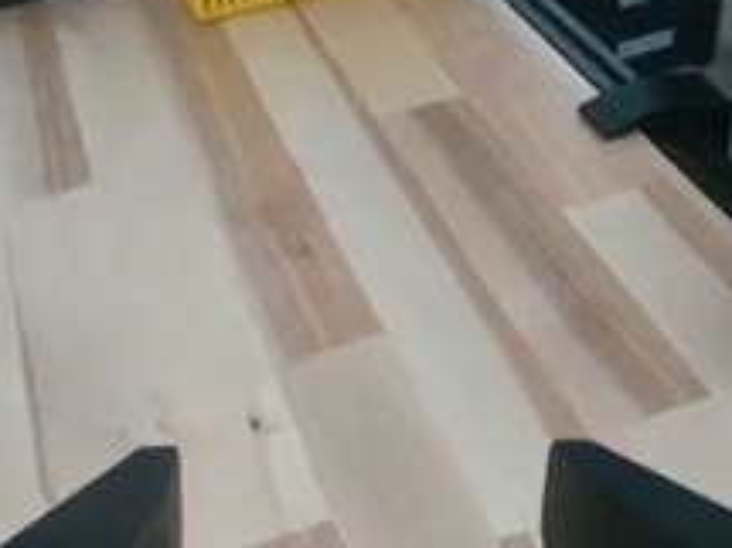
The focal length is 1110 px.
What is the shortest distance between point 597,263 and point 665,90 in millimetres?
113

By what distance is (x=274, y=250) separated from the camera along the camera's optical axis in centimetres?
45.6

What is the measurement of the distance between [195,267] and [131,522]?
376mm

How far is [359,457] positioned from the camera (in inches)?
14.44

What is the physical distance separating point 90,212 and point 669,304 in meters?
0.252

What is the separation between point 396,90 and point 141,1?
200 millimetres

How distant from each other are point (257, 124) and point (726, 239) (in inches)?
8.80

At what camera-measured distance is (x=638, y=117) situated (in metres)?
0.486

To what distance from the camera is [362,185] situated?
0.483 meters

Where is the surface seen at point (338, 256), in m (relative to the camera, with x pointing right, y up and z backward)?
(-0.012, 0.007, -0.448)

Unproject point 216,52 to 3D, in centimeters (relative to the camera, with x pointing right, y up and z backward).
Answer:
(-8.2, 11.9, -59.4)

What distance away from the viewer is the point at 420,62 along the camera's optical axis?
0.557 metres

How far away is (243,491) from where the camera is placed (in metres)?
0.360

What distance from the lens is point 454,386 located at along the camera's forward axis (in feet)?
1.270

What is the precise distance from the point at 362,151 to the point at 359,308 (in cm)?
10.6

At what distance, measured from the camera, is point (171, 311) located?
43.5cm

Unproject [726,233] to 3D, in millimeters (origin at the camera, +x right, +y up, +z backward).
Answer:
(136, 15, -433)

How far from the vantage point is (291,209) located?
476 millimetres
